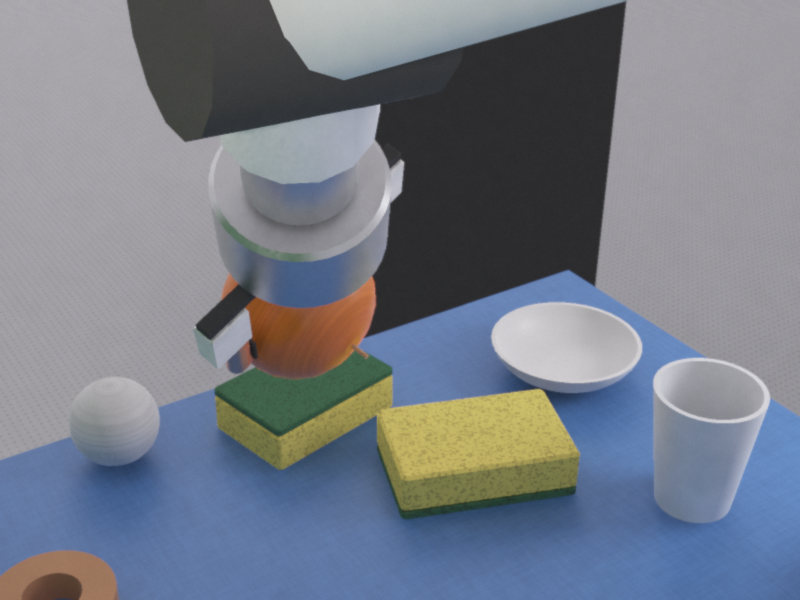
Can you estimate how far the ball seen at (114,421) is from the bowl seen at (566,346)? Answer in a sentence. The ball seen at (114,421) lies at a distance from the bowl seen at (566,346) of about 34.2 cm.
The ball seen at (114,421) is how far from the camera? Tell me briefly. The depth of the ball seen at (114,421) is 73.3 cm.
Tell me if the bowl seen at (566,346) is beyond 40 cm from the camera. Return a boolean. true
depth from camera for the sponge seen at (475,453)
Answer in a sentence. The sponge seen at (475,453) appears at a camera distance of 72.9 cm.
